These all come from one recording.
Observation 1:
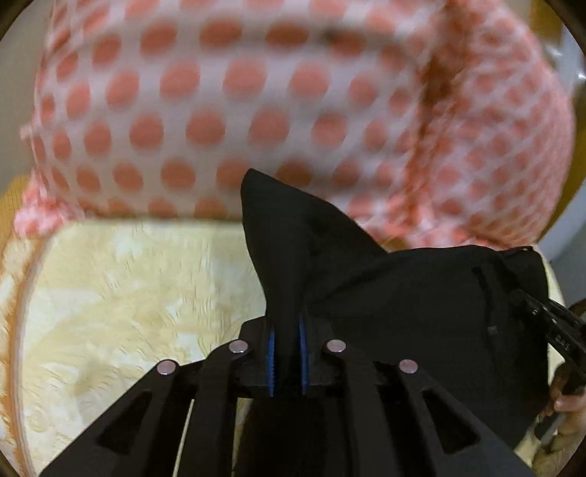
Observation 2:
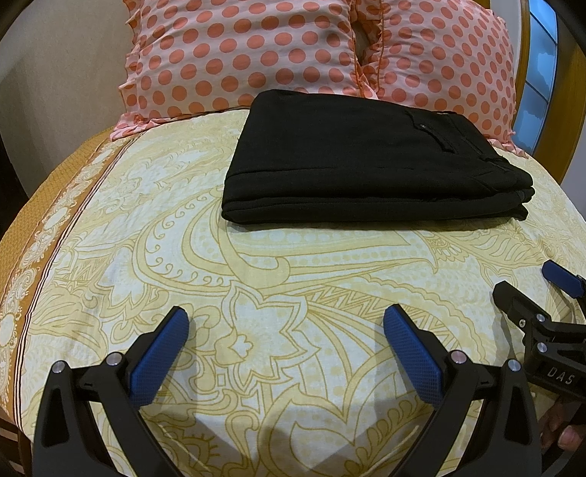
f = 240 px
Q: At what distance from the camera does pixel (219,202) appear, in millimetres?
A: It's about 171 millimeters away.
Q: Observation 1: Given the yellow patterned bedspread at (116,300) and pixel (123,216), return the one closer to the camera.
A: the yellow patterned bedspread at (116,300)
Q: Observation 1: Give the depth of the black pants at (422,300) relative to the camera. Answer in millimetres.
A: Around 146 millimeters.
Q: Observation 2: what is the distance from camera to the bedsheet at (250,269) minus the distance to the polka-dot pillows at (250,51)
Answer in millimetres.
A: About -152 millimeters.
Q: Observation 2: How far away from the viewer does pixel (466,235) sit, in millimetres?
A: About 155 millimeters from the camera.
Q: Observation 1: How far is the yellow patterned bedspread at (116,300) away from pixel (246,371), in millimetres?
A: 125 millimeters
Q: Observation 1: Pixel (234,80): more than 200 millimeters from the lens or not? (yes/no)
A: No.
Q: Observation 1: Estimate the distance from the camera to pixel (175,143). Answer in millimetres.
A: Approximately 141 millimeters.
